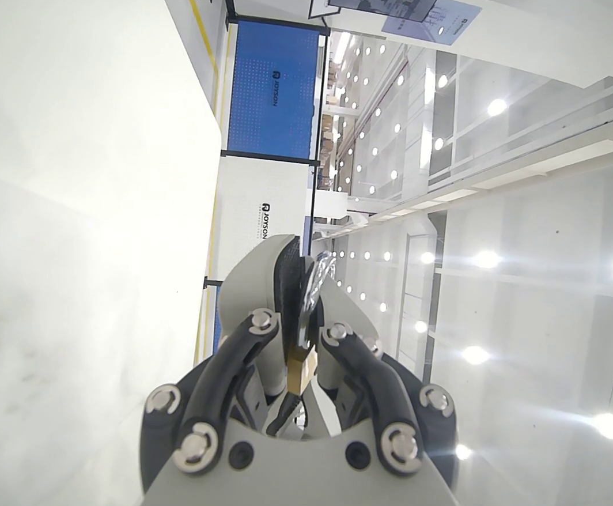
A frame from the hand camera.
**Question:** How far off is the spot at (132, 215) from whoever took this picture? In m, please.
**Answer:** 0.263 m

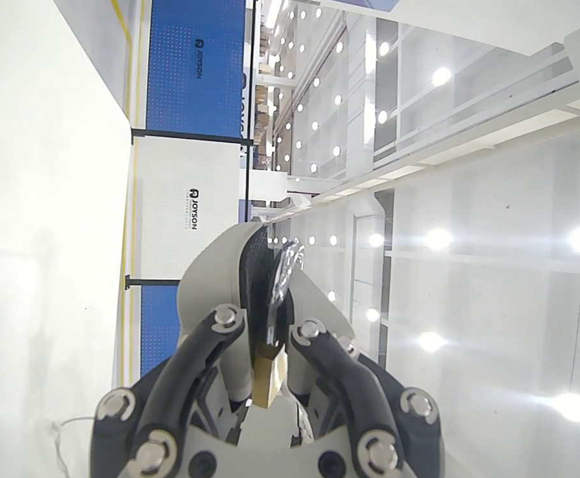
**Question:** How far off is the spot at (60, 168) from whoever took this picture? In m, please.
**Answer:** 0.306 m

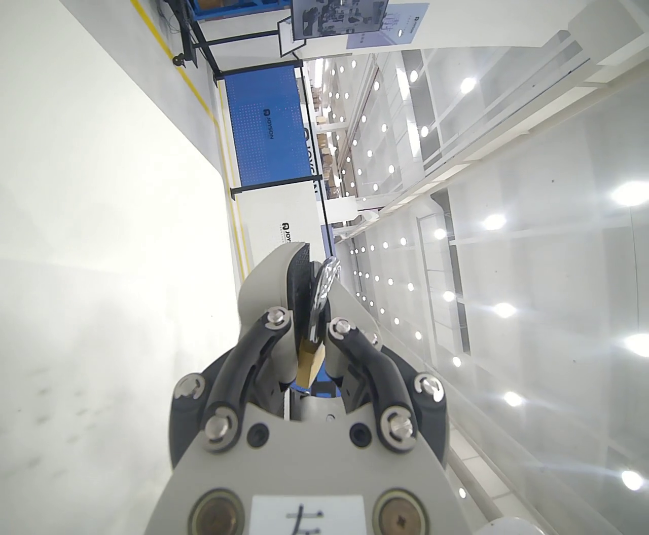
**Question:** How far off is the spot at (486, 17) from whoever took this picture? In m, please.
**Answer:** 2.399 m

